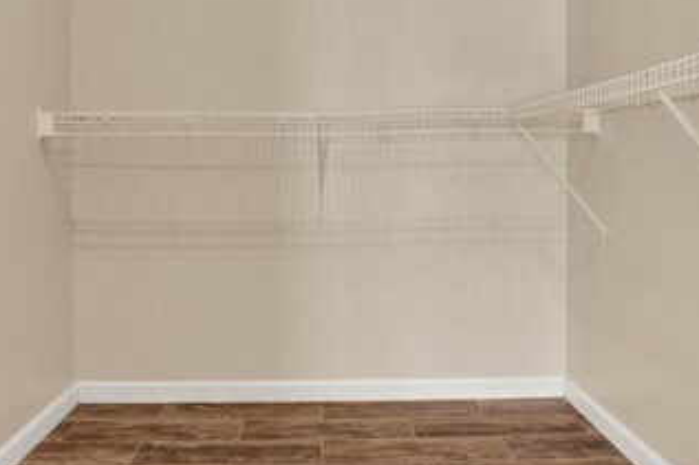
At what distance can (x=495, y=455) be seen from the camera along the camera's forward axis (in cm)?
224

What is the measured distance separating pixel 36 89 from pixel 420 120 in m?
1.38

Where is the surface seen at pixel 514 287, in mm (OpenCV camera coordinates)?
(649, 208, 2755)

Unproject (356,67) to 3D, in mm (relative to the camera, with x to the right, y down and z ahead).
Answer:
(24, -647, 2636)

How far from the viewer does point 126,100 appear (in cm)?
262

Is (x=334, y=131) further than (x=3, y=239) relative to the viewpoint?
Yes

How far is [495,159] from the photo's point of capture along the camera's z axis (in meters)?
2.71

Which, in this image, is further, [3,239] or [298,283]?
[298,283]

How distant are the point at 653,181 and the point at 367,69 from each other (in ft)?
3.75

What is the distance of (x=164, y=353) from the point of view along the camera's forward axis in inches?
107

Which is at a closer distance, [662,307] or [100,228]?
[662,307]

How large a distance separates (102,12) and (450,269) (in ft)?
5.52

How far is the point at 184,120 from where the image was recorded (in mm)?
2600

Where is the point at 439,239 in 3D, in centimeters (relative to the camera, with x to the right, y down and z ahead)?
(35, 2, 272)

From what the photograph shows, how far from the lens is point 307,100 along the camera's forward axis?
264 centimetres

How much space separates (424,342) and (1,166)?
5.35ft

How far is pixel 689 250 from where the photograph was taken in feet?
6.00

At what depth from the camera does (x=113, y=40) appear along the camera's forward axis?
2600 mm

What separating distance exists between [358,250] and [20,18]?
1.43 metres

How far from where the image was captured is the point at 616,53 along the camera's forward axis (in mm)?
2223

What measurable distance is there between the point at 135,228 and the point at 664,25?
1963 millimetres
